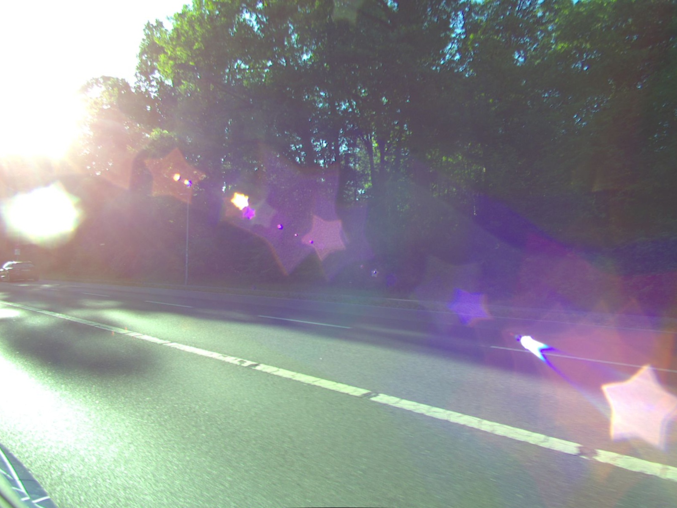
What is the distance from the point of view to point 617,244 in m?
14.2

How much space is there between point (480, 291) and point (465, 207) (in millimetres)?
3337

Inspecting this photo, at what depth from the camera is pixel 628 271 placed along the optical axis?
12.7 metres

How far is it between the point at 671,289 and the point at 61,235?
54.4 m

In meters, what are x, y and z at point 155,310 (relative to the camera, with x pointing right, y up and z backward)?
(-5.38, -1.60, -12.44)

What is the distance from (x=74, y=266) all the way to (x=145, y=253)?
12219mm

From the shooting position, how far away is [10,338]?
26.9ft

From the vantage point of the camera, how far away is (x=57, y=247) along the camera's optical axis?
47143mm

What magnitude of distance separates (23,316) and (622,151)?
19404 millimetres

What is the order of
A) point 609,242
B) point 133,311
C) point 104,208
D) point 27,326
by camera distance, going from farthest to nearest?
point 104,208 → point 609,242 → point 133,311 → point 27,326

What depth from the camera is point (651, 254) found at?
12.2m

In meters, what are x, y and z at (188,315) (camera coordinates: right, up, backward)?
(-3.98, -1.57, -11.23)

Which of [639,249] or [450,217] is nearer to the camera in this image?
[639,249]

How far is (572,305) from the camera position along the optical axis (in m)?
13.2

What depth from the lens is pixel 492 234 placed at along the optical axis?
674 inches

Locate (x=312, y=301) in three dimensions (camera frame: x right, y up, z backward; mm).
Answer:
(-845, -1522, -13927)

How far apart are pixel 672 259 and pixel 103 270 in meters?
41.3

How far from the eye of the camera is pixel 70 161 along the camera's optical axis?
130 ft

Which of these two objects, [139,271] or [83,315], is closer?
[83,315]

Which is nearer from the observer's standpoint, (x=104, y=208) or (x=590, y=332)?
(x=590, y=332)

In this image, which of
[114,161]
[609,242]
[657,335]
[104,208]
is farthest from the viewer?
[114,161]

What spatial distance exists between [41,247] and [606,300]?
52.3 m

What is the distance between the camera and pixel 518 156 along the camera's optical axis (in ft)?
52.0
